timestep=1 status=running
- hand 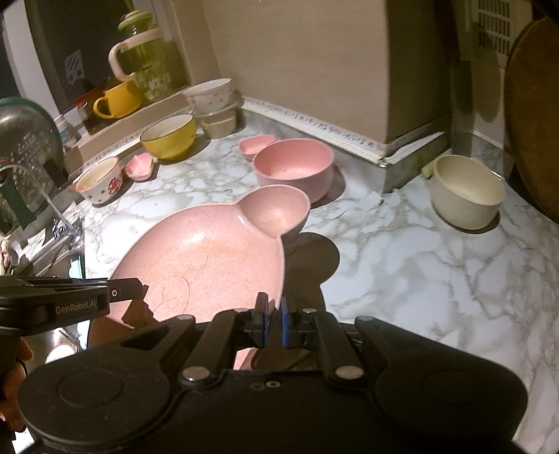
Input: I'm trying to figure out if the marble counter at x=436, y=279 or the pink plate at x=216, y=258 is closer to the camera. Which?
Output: The pink plate.
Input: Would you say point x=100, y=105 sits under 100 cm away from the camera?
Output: Yes.
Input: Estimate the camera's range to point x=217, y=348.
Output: 6.8 cm.
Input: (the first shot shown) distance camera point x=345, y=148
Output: 34.9 cm.
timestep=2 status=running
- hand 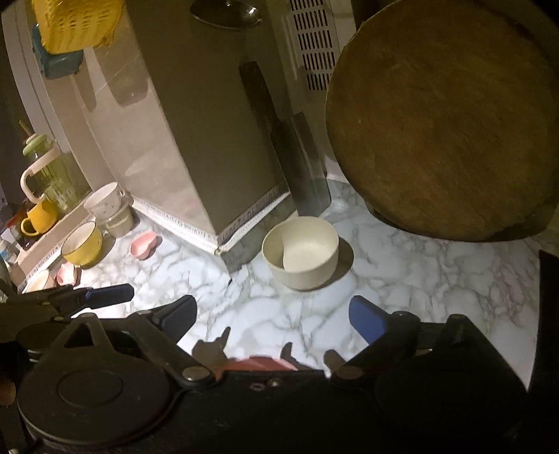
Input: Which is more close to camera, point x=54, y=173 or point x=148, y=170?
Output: Point x=148, y=170.
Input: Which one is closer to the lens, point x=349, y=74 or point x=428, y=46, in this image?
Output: Point x=428, y=46.
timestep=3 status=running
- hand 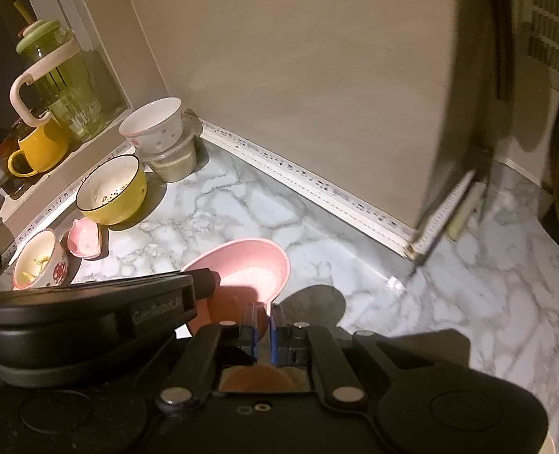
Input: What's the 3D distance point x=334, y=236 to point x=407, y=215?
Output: 11.7 cm.
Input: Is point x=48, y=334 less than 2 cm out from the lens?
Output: No.
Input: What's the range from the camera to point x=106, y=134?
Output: 44.7 cm.
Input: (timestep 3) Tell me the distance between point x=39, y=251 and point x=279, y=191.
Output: 44.6 cm.
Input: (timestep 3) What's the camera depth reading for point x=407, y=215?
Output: 26.5 cm.
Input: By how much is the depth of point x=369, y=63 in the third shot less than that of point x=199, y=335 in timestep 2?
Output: 17.4 cm.
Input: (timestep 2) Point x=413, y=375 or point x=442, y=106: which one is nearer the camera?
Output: Point x=413, y=375.
